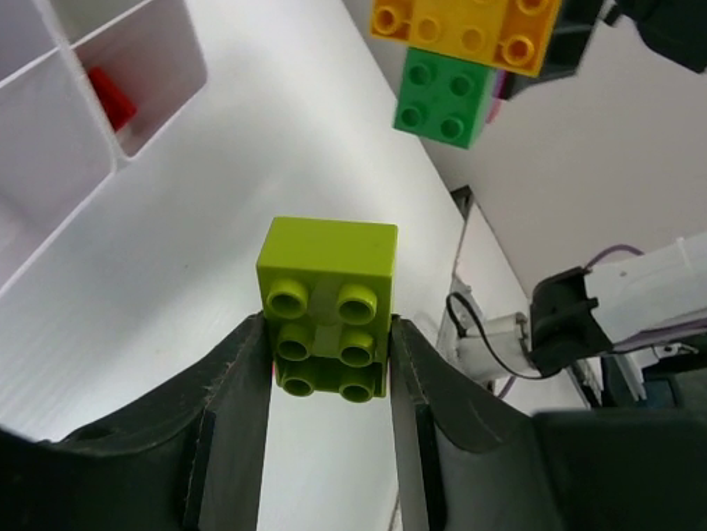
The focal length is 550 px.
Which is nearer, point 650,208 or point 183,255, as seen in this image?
point 183,255

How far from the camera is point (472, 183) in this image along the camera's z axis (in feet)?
2.721

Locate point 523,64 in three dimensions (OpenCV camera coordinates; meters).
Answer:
(0.058, -0.069, 0.185)

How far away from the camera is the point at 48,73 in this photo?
20.0 centimetres

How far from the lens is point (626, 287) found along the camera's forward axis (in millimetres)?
497

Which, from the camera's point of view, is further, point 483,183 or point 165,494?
point 483,183

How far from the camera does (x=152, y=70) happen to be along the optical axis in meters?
0.292

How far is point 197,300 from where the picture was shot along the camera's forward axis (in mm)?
337

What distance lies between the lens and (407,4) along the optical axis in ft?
0.630

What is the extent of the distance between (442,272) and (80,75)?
0.522 m

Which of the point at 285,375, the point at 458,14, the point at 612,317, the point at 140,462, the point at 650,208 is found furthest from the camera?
the point at 650,208

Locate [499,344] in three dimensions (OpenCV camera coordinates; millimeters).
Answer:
(155, 84, 578)

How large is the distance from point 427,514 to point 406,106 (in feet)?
0.528

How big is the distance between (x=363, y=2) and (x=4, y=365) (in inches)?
25.63

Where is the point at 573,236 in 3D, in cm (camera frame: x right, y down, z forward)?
(33.6, -4.5, 83.0)

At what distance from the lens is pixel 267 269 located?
0.127 metres

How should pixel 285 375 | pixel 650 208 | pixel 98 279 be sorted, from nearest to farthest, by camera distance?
1. pixel 285 375
2. pixel 98 279
3. pixel 650 208

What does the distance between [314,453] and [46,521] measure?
35.2 cm

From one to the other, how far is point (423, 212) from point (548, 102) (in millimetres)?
240

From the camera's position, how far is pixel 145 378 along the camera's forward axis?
29.0 cm

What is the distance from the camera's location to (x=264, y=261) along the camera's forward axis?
12.7 centimetres

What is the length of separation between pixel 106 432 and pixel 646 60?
2.534 feet

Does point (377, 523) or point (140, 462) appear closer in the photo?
point (140, 462)
